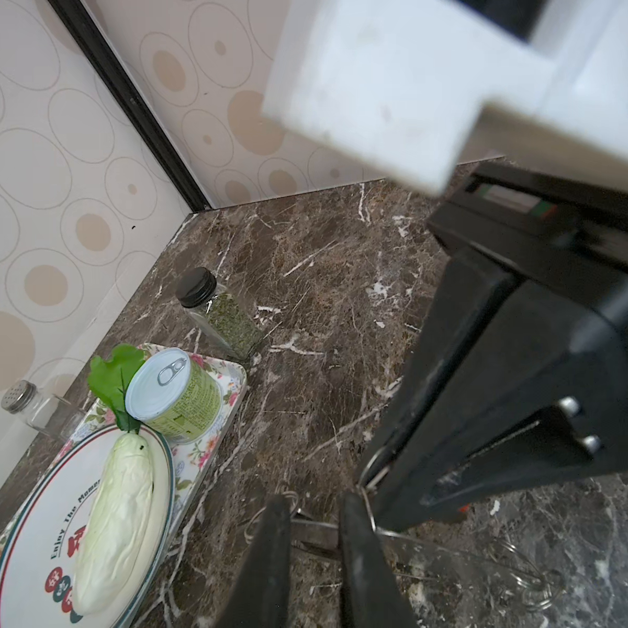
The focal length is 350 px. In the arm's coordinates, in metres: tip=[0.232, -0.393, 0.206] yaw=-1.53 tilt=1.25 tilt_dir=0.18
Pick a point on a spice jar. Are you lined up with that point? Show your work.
Spice jar: at (221, 318)
Where the gripper would land if lowered straight down: (424, 601)
Error right in the image ≈ -0.155 m
Error up in the image ≈ 0.224 m
Image right, in the arm's axes = (cos(yaw), sin(yaw)) = (cos(-1.53), sin(-1.53)) = (0.041, -0.999)
Image up, in the arm's axes = (-sin(yaw), cos(yaw)) = (0.999, 0.041)
Move = error right × image right + error up × image up = -0.155 × (0.041, -0.999) + 0.224 × (0.999, 0.041) = (0.217, 0.164) m
New position = tip + move = (0.232, -0.393) + (0.217, 0.164) = (0.449, -0.229) m
Distance to move = √(0.217² + 0.164²) = 0.272 m
Lined up (within 0.02 m)? 0.272 ≥ 0.02, so no
